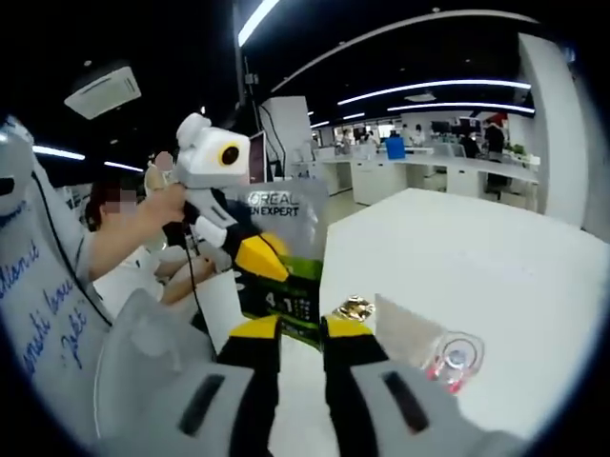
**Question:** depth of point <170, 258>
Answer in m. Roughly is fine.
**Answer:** 0.91 m.

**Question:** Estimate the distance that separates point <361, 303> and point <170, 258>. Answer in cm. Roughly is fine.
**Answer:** 100 cm.

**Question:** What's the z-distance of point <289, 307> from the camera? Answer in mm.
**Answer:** 177 mm.

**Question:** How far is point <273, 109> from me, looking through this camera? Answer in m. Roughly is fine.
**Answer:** 3.98 m.

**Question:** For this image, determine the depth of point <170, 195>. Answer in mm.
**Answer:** 195 mm.

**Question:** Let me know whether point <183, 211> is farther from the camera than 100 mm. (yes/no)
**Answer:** Yes.

